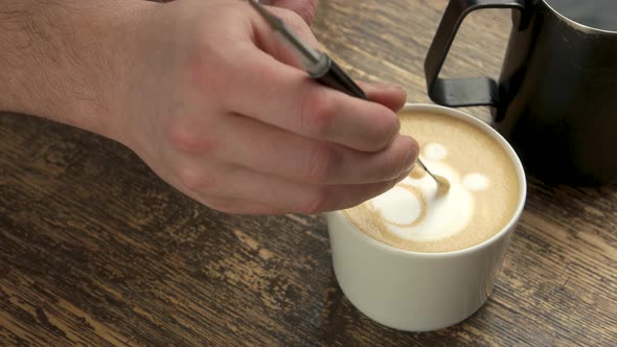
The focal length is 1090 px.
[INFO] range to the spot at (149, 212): 22.5 inches.
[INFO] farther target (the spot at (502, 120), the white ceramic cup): The spot at (502, 120).
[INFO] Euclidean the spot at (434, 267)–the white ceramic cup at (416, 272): 0.4 inches.
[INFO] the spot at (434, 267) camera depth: 18.9 inches.
